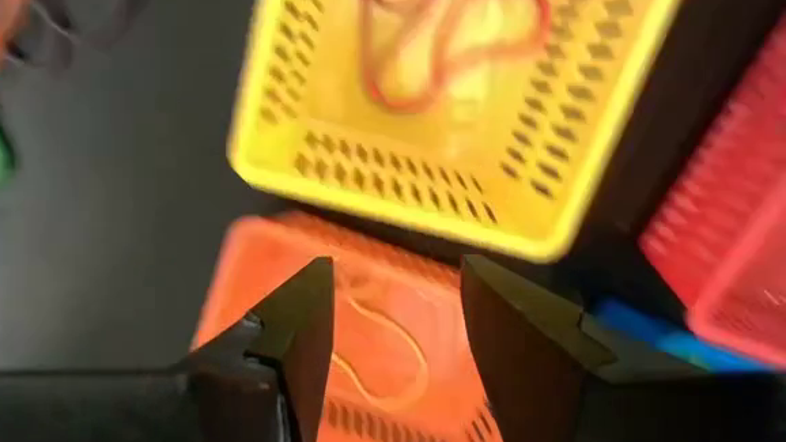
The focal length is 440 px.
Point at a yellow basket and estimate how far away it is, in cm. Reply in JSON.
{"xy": [461, 138], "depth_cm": 18.9}
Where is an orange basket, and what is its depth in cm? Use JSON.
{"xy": [365, 355], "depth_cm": 22.1}
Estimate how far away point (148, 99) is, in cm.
19.1
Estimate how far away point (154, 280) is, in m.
0.22
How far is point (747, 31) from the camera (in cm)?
18.0
